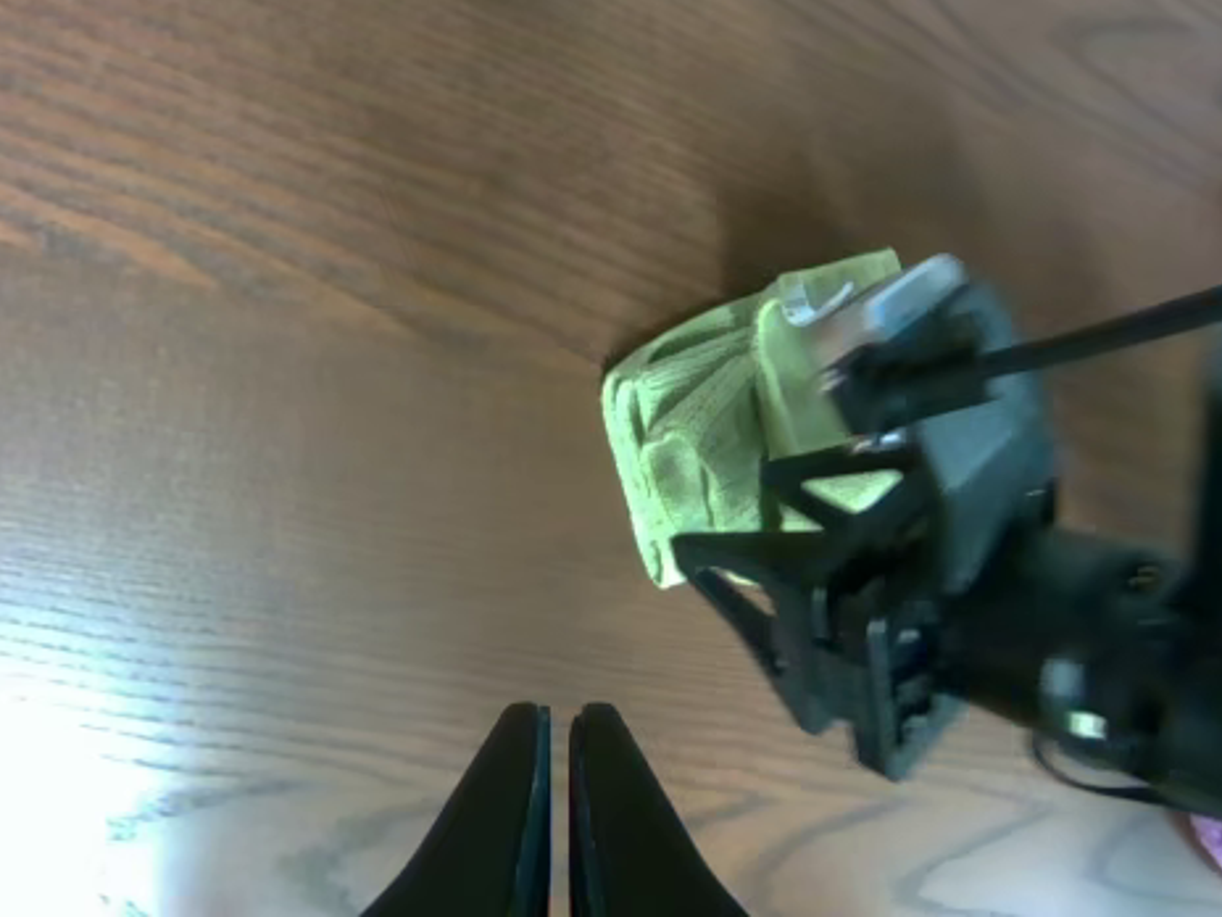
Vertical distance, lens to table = 34.4 cm
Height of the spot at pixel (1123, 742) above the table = 20.7 cm
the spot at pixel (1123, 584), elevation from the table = 20.2 cm
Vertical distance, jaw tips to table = 25.5 cm
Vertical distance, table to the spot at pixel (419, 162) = 0.0 cm
